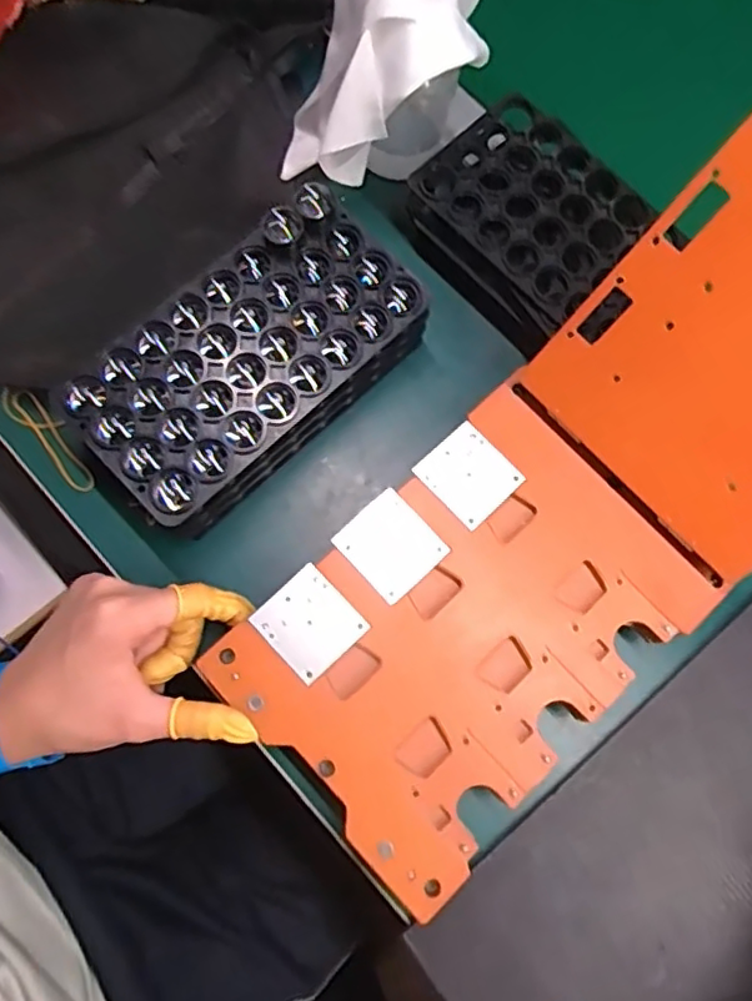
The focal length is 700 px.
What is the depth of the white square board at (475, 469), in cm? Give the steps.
Opposite edges: (438, 444), (500, 506)
Actual span ≈ 4.9 cm
Span in pixels = √((500 − 438)² + (506 − 444)²) = 88 px
Distance = focal length × actual span / span in pixels = 700 × 4.9 / 88 = 39.0 cm
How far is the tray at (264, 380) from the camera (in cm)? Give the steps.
Opposite edges: (116, 481), (387, 251)
Actual span ≈ 20.2 cm
Span in pixels = √((387 − 116)² + (481 − 251)²) = 355 px
Distance = focal length × actual span / span in pixels = 700 × 20.2 / 355 = 39.8 cm
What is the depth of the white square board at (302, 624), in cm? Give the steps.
Opposite edges: (278, 591), (340, 658)
Actual span ≈ 4.8 cm
Span in pixels = √((340 − 278)² + (658 − 591)²) = 91 px
Distance = focal length × actual span / span in pixels = 700 × 4.8 / 91 = 36.9 cm
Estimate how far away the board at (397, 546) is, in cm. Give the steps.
Opposite edges: (360, 512), (422, 580)
Actual span ≈ 5.0 cm
Span in pixels = √((422 − 360)² + (580 − 512)²) = 92 px
Distance = focal length × actual span / span in pixels = 700 × 5.0 / 92 = 38.0 cm
